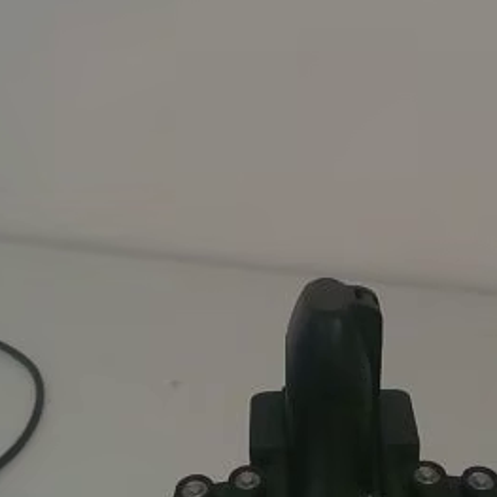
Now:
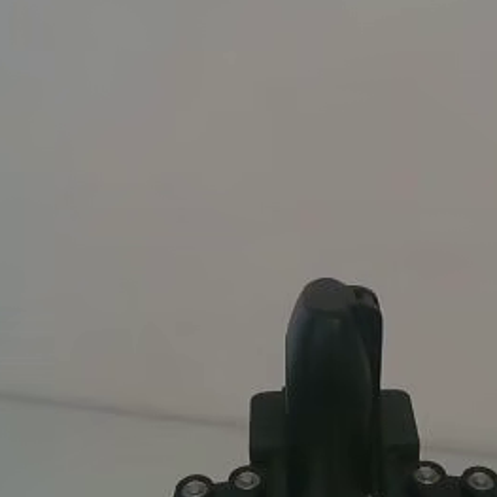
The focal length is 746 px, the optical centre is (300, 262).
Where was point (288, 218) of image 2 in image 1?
[150, 0]
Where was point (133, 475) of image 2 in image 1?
out of view
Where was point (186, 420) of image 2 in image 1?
[35, 233]
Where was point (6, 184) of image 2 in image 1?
out of view
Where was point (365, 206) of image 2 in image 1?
out of view
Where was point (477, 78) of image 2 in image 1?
out of view
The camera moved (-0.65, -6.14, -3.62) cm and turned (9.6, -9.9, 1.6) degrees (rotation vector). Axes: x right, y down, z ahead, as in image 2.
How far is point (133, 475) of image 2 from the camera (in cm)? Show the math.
In image 1: out of view, so can't triangulate
Estimated depth ≈ 60.9 cm
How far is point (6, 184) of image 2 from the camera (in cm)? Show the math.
In image 1: out of view, so can't triangulate
Estimated depth ≈ 69.4 cm
